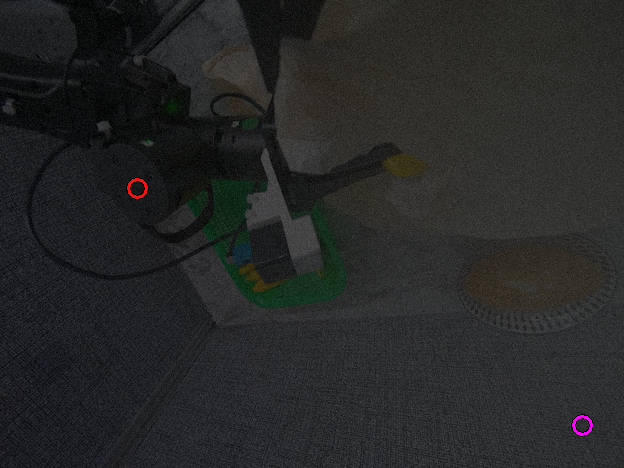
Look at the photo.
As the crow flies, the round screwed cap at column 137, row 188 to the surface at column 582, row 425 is 0.635 m.
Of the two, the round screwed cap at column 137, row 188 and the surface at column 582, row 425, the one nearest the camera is the round screwed cap at column 137, row 188.
